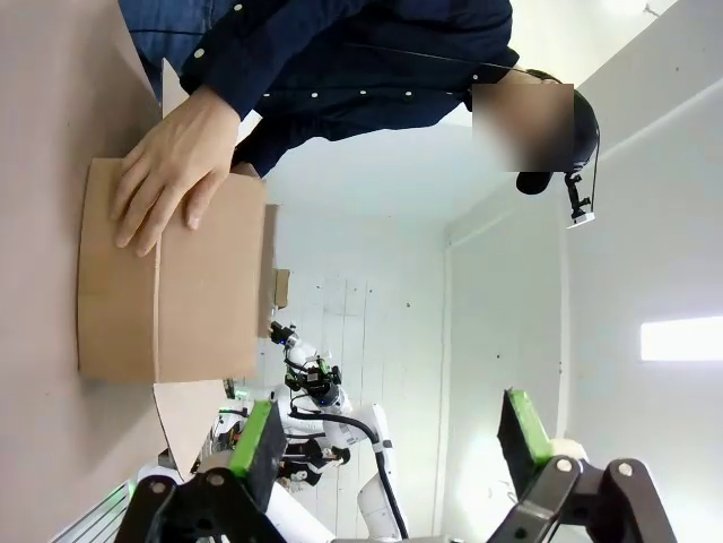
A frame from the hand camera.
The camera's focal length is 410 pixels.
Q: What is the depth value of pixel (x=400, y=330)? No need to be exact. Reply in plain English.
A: The camera sees pixel (x=400, y=330) at a depth of 338 centimetres.
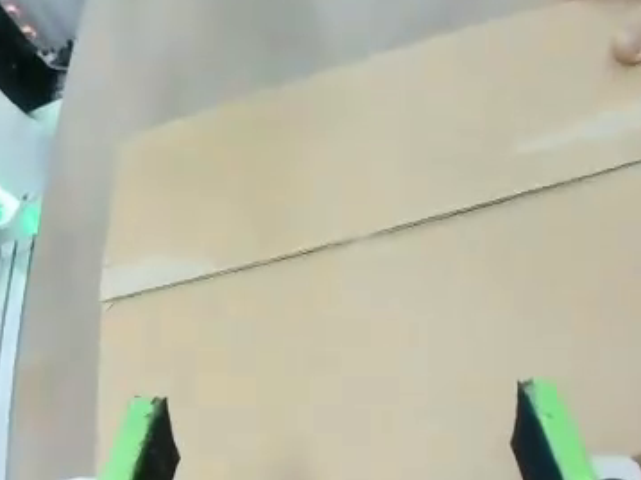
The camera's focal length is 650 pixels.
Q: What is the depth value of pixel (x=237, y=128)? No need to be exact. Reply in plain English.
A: The camera sees pixel (x=237, y=128) at a depth of 36 centimetres.
